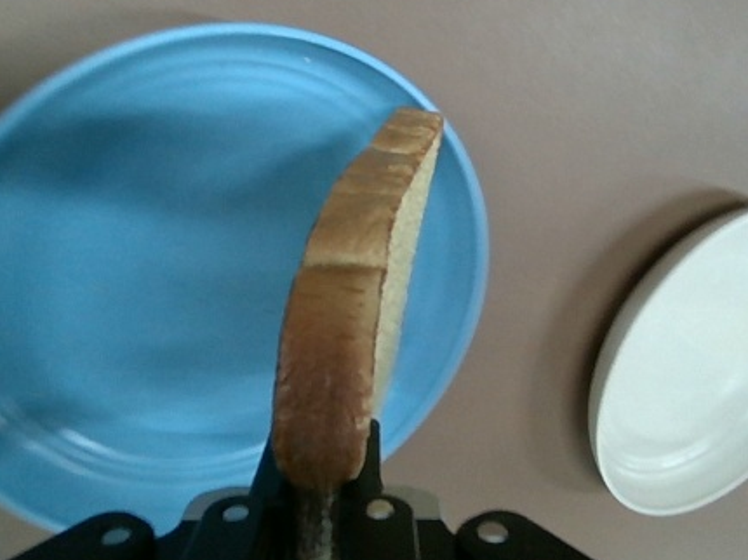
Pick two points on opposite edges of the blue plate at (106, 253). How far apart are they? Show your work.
Actual size: about 18.1 cm
Edge pixels: (9, 508), (245, 25)
Size in the image = sqrt((245 - 9)^2 + (508 - 25)^2) = 538 px
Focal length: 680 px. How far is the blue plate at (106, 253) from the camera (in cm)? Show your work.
Distance from the camera = focal length * actual size / size in the image = 680 * 18.1 / 538 = 22.9 cm
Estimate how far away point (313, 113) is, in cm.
24.6
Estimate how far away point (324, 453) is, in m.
0.119
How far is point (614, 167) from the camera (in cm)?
32.1
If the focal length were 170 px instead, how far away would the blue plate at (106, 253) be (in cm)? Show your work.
Distance from the camera = focal length * actual size / size in the image = 170 * 18.1 / 538 = 5.7 cm
